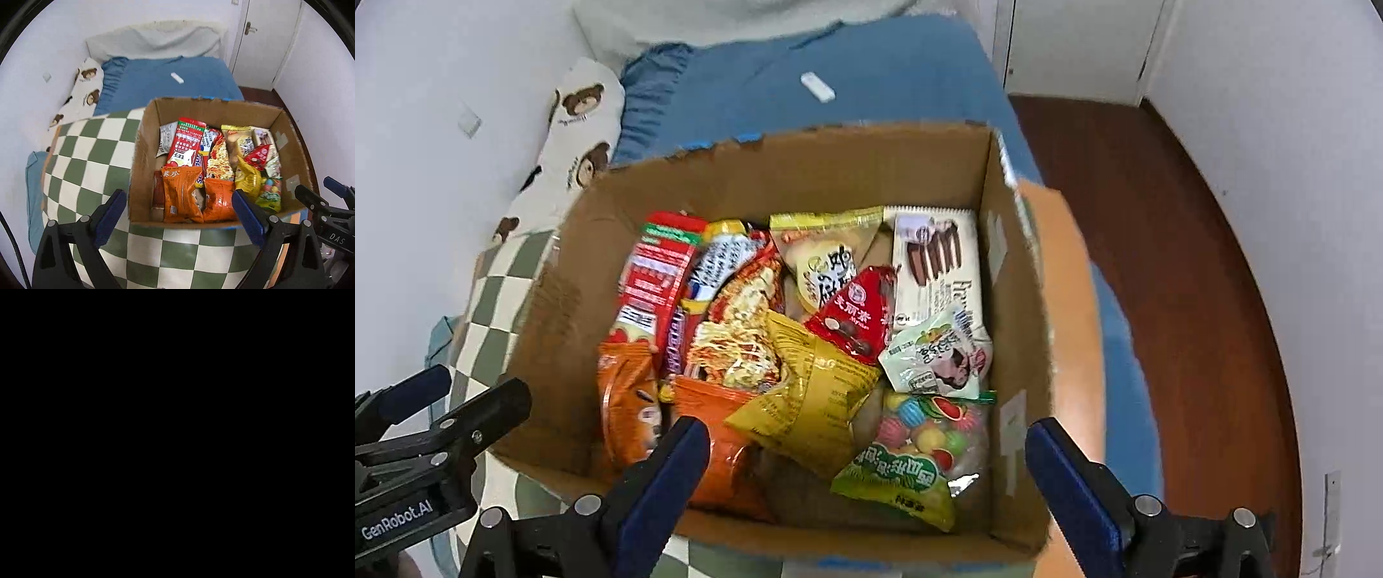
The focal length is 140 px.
Which of the bear-print pillow seen at [83, 93] or point [126, 238] is the shorter distance from the camera?
Point [126, 238], by the look of it.

depth of the instant noodle pack seen at [218, 158]
Estimated at 27.8 cm.

Between the cardboard box seen at [144, 156] and the blue bedsheet seen at [155, 81], which is at greater depth?
The blue bedsheet, I'd say.

